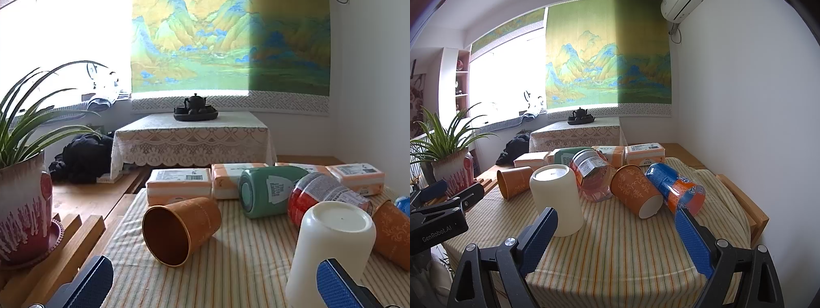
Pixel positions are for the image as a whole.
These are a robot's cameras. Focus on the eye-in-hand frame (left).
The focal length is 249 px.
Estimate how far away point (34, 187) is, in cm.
26.0
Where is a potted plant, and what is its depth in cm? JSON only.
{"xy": [8, 207], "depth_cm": 22.5}
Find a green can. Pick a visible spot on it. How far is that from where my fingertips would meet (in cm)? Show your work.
Where the fingertips would meet: pixel (214, 249), depth ≈ 13.1 cm
Green can: pixel (266, 191), depth ≈ 34.9 cm
Forward = object depth − fingertip depth = 34.9 − 13.1 = 21.8 cm
Right of the fingertips ≈ 7.3 cm
Down from the fingertips ≈ -2.4 cm
Total distance = √(forward² + right² + down²) = √(21.8² + 7.3² + (-2.4)²) = 23.1 cm
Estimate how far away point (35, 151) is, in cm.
27.9
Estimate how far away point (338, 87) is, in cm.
163.2
